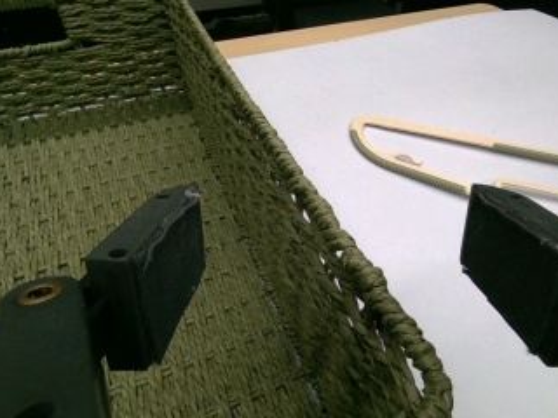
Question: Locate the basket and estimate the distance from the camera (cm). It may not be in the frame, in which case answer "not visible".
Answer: x=351, y=262, 11.7cm

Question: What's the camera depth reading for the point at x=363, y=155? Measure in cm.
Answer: 33.4cm.

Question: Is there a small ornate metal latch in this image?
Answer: No.

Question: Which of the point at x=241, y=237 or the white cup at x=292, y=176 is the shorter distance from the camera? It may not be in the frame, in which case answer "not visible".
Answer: not visible

